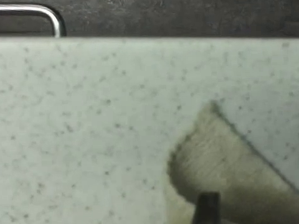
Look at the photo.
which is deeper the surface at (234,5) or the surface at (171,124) the surface at (234,5)
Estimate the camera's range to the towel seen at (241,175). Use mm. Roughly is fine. 178 mm
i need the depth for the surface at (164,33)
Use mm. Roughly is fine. 1098 mm
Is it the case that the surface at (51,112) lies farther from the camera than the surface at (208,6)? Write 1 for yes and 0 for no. 0
